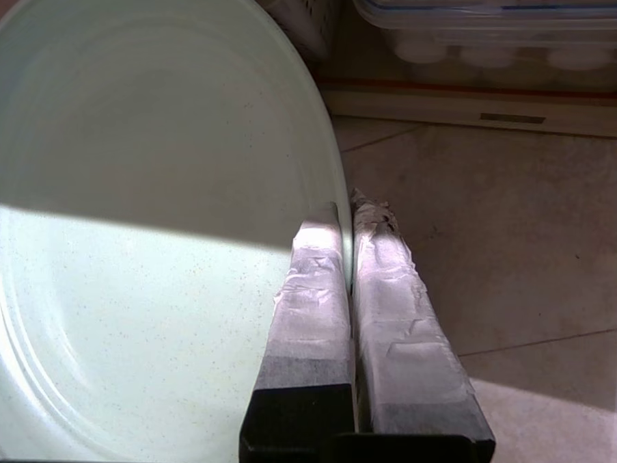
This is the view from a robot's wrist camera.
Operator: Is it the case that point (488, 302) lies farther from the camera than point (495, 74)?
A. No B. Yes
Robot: B
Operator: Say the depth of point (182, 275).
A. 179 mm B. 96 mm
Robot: A
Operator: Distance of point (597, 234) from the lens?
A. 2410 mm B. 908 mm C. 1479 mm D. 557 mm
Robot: D
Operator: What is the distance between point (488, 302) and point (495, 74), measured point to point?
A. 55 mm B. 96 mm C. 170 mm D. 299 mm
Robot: D
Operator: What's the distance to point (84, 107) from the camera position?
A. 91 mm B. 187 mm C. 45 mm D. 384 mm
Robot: B
